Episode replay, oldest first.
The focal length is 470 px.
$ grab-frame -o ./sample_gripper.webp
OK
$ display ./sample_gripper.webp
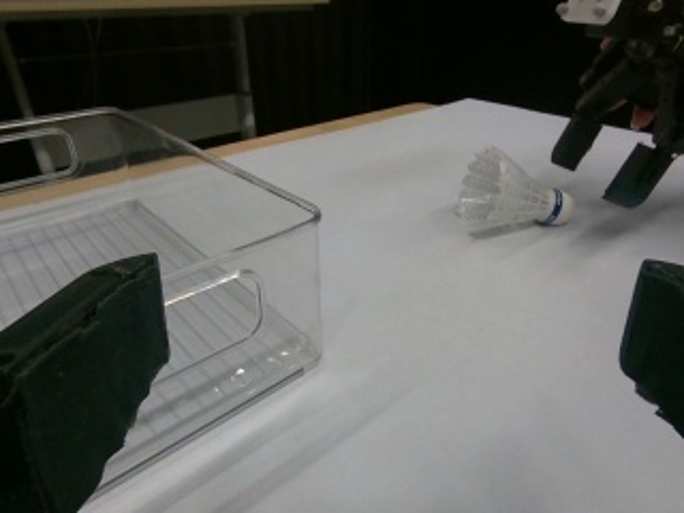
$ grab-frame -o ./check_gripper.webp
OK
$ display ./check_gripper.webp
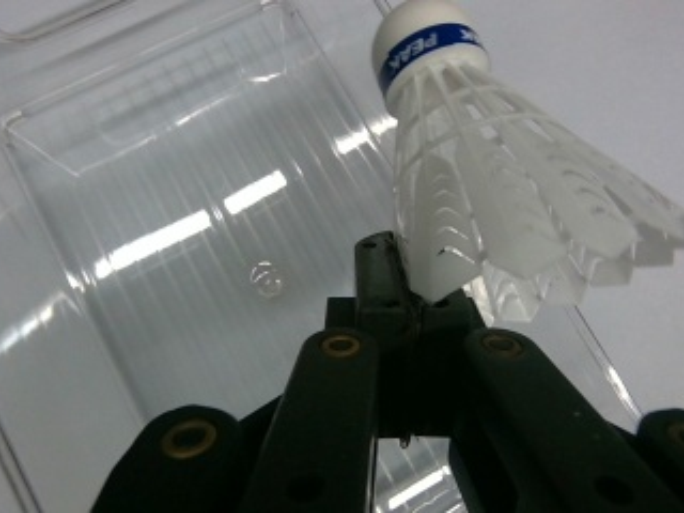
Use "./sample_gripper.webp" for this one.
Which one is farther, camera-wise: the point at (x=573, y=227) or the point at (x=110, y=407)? point at (x=573, y=227)
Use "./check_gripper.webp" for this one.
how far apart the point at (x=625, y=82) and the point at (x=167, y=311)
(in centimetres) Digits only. 25.0
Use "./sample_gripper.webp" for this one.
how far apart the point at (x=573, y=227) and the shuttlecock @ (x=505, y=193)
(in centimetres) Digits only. 7.3
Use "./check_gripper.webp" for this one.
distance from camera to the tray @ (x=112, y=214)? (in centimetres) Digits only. 21.0
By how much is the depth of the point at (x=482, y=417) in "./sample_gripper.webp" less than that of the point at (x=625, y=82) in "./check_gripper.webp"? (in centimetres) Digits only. 3.9
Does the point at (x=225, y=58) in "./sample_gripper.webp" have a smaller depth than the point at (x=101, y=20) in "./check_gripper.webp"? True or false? False.
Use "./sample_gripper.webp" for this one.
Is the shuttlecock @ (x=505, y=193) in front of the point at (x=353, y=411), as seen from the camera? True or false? False.
